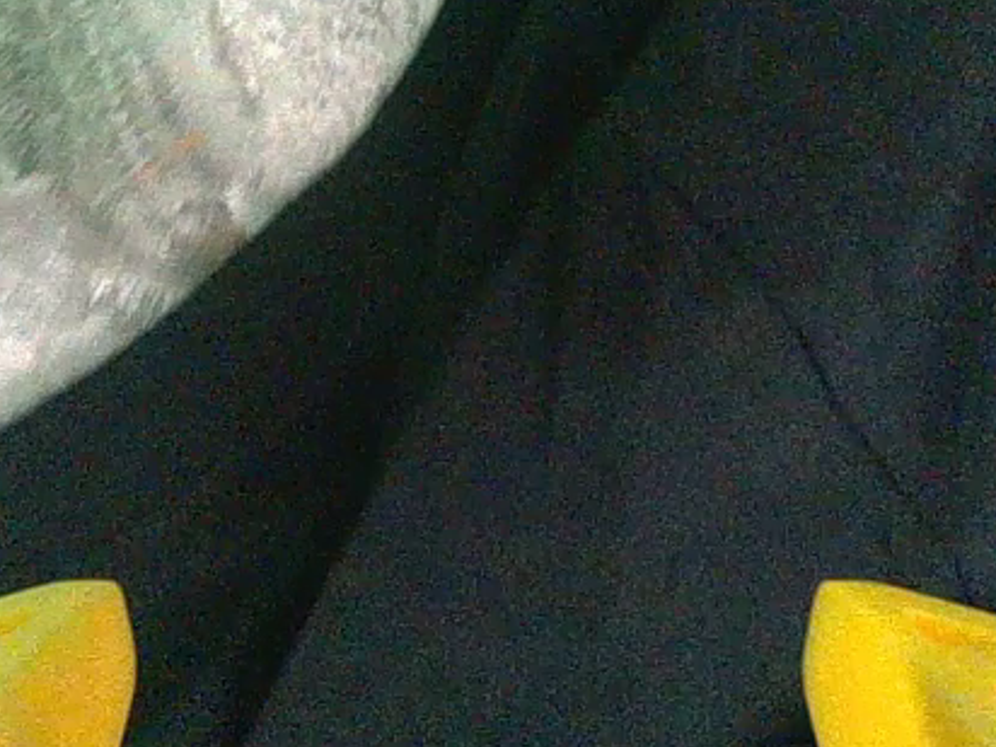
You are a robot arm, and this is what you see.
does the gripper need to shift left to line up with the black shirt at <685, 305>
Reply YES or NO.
NO
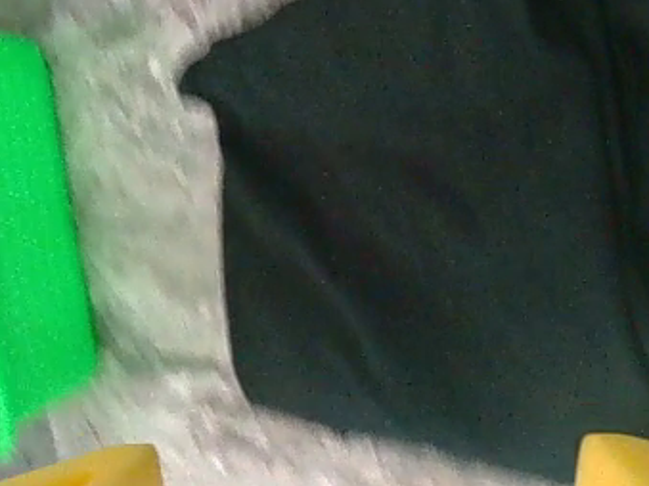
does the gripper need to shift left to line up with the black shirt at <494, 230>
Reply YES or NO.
NO
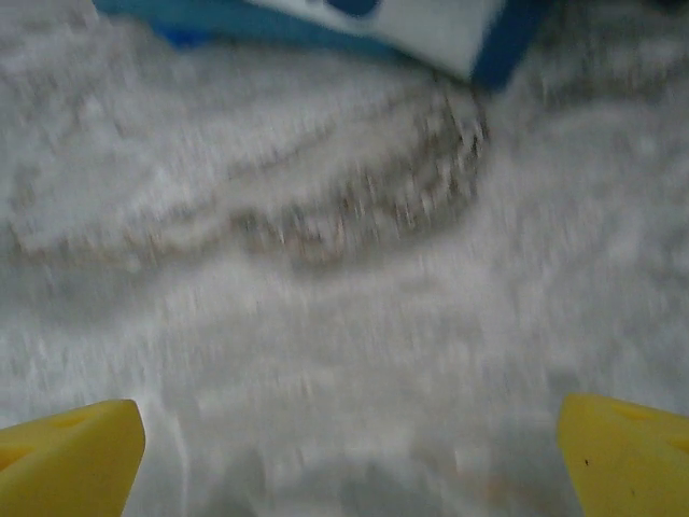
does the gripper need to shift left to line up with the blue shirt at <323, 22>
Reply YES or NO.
YES
